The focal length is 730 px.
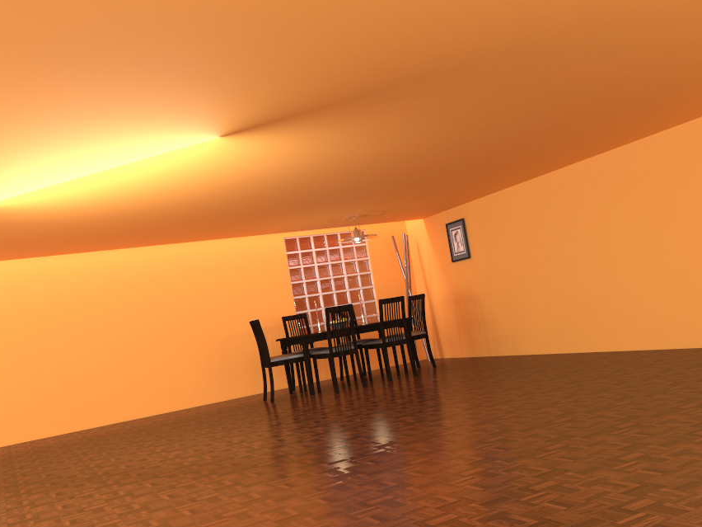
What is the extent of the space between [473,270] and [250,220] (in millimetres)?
2671

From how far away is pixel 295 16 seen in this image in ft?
8.26

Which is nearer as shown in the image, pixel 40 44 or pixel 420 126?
pixel 40 44

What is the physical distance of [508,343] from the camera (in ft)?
25.2

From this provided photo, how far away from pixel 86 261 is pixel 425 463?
17.9 ft

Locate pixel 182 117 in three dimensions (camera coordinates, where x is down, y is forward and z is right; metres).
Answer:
(-0.68, 3.43, -0.78)

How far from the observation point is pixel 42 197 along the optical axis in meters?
4.59

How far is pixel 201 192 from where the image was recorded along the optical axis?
521 centimetres

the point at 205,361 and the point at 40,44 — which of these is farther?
the point at 205,361

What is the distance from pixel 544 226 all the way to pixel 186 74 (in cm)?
483

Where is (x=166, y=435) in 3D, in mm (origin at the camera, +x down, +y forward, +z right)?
(1337, 5696, -1428)

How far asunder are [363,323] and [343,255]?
145 cm

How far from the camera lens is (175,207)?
561 cm

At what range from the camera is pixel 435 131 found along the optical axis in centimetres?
450

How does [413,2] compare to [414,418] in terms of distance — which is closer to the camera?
[413,2]

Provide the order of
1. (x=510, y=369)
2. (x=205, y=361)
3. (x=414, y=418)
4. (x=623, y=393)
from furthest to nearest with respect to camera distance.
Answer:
(x=205, y=361) → (x=510, y=369) → (x=414, y=418) → (x=623, y=393)

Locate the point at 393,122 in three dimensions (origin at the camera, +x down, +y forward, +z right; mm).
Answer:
(-793, 4121, 240)

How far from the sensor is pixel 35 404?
23.6 feet

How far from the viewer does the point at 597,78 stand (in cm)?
388

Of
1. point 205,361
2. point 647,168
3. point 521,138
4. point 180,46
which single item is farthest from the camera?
point 205,361

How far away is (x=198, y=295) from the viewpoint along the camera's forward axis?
8034mm

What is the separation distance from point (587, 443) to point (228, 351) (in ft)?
18.4

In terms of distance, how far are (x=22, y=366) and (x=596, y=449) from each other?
6.03m
